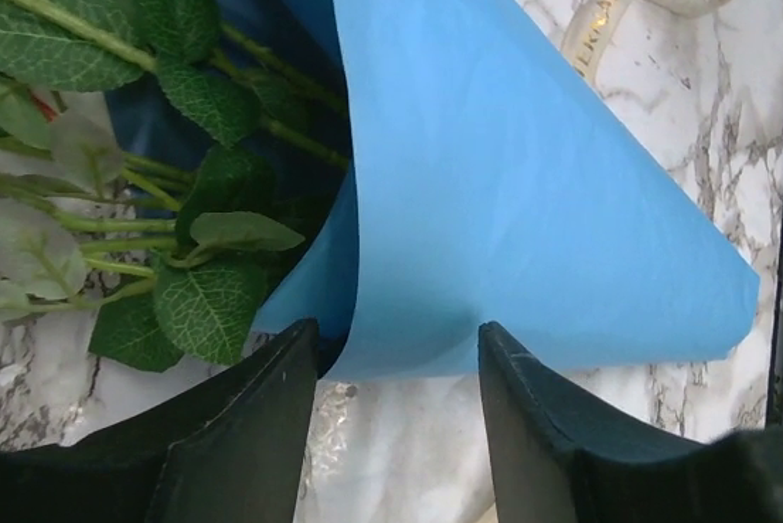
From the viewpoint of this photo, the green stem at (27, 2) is 14.6 centimeters away.
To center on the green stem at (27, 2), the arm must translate left.
